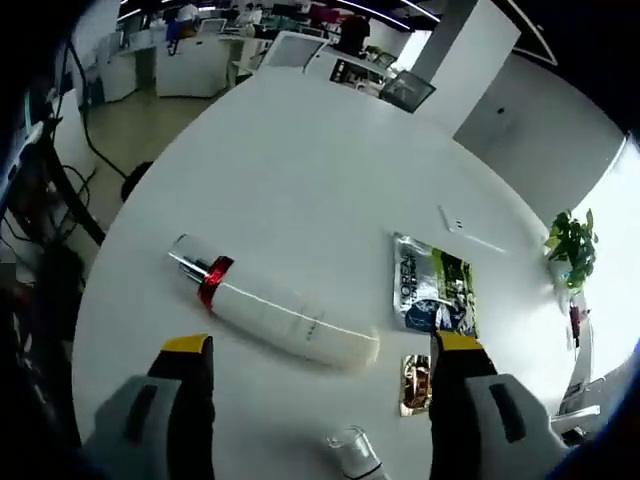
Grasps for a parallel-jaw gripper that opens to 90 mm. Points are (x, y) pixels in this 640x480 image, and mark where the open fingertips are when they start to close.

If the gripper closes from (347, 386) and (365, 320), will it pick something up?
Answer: No

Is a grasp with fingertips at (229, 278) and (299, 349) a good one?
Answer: No

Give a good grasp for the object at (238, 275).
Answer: [[246, 347], [278, 282]]

